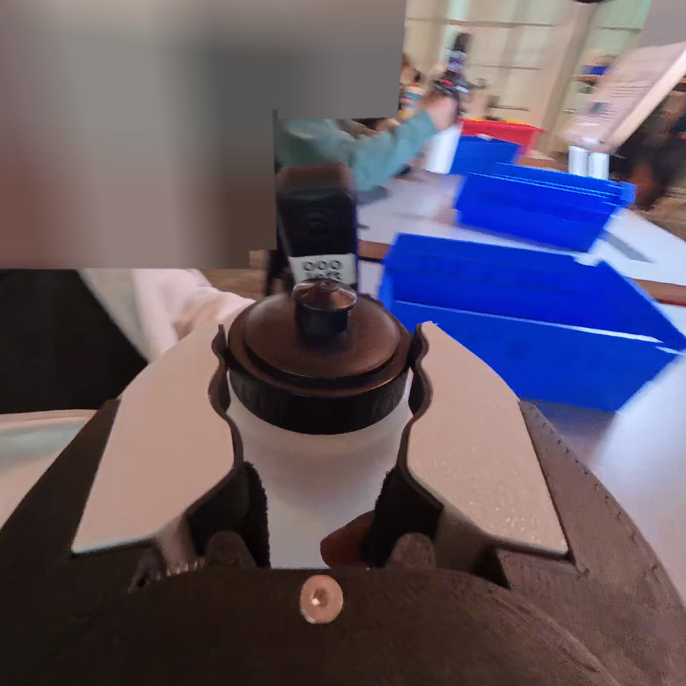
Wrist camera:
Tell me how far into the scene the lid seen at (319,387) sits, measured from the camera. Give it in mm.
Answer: approx. 109 millimeters
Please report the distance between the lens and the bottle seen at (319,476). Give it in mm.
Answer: approx. 272 millimeters
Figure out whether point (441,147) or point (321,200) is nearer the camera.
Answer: point (321,200)
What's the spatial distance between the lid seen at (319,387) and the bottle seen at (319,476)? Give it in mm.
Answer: approx. 185 millimeters
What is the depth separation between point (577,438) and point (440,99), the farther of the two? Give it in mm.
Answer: approx. 452 millimeters
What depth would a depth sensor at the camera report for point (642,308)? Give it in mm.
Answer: approx. 428 millimeters
